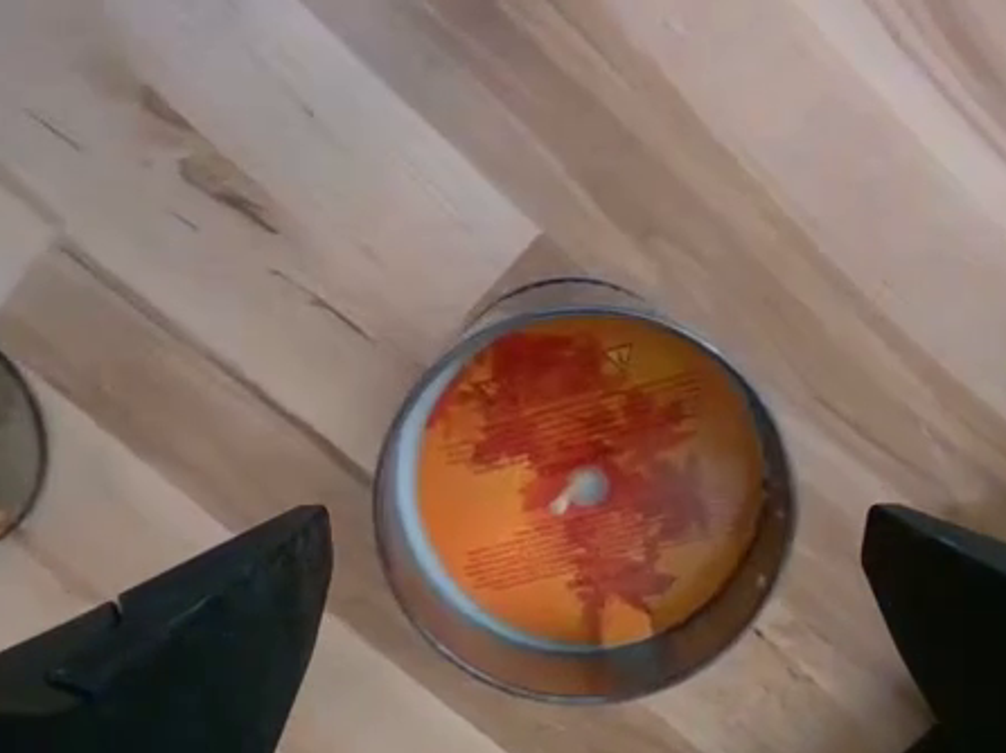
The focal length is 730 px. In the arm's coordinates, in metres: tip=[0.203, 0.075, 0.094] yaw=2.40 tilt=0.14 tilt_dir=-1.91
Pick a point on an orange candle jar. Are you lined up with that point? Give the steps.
Orange candle jar: at (583, 497)
Spot straight below the gripper: (610, 457)
Error right in the image ≈ -0.006 m
Error up in the image ≈ -0.008 m
Image right, in the arm's axes = (cos(yaw), sin(yaw)) = (cos(2.40), sin(2.40)) = (-0.737, 0.675)
Image up, in the arm's axes = (-sin(yaw), cos(yaw)) = (-0.675, -0.737)
Move = error right × image right + error up × image up = -0.006 × (-0.737, 0.675) + (-0.008) × (-0.675, -0.737) = (0.010, 0.002) m
New position = tip + move = (0.203, 0.075) + (0.010, 0.002) = (0.213, 0.077) m
Distance to move = √(0.010² + 0.002²) = 0.010 m
Lined up (within 0.02 m)? 0.010 < 0.02, so yes
